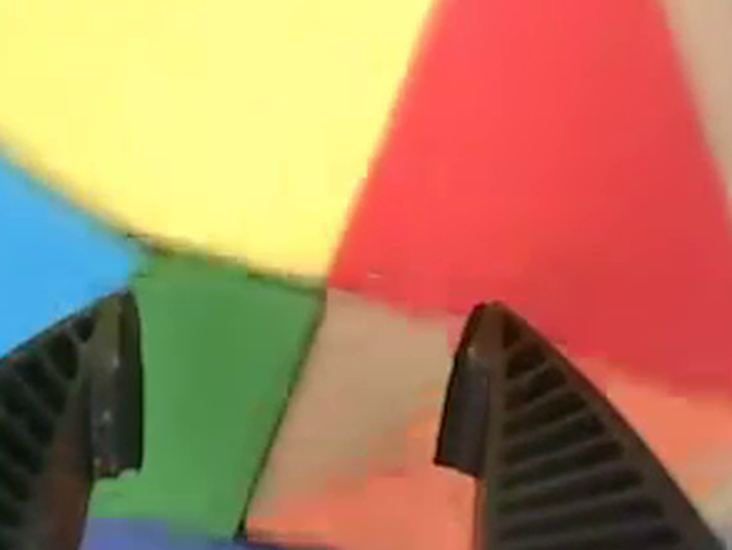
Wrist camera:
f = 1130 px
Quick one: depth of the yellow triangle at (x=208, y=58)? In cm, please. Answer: About 12.7 centimeters.
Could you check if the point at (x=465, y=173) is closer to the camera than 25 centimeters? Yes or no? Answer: Yes.
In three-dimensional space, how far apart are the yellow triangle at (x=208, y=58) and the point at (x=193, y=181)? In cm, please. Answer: About 1.5 centimeters.
